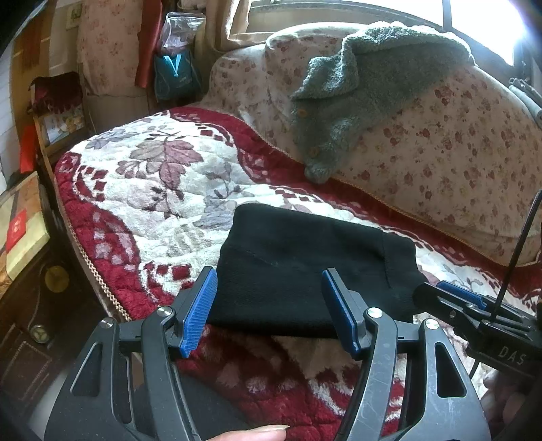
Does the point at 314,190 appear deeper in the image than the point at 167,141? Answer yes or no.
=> yes
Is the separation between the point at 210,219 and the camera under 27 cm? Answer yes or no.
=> no
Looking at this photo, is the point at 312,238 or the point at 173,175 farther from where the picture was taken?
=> the point at 173,175
